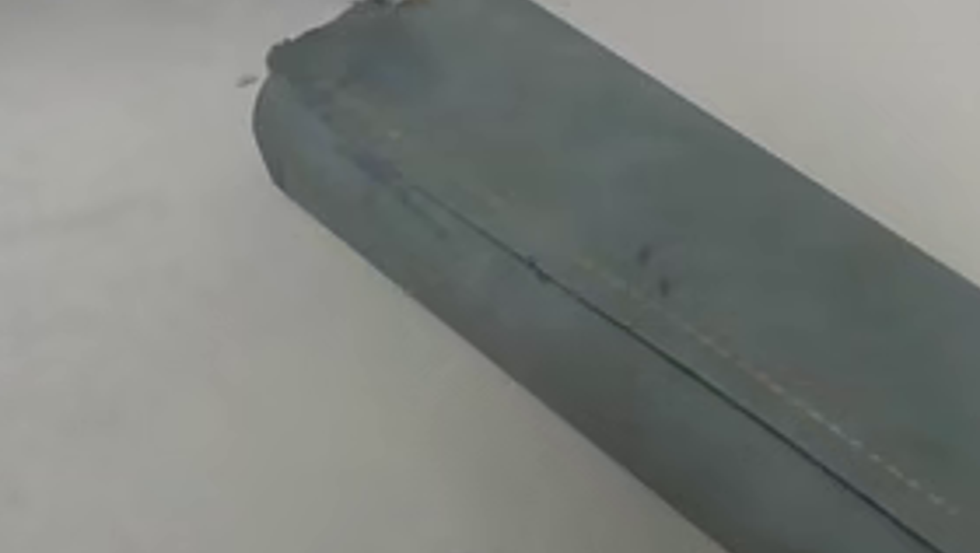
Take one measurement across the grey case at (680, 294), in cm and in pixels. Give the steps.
True span ≈ 4.9 cm
Endpoints: (575, 426), (785, 163)
Span in the image = √((785 - 575)² + (426 - 163)²) = 337 px
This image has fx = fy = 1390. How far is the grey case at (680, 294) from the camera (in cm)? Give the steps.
Depth = focal length × true span / span in the image = 1390 × 4.9 / 337 = 20.2 cm
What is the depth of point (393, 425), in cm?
20.9
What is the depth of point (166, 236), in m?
0.23
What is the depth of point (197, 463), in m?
0.20
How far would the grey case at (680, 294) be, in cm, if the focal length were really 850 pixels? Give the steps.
Depth = focal length × true span / span in the image = 850 × 4.9 / 337 = 12.4 cm
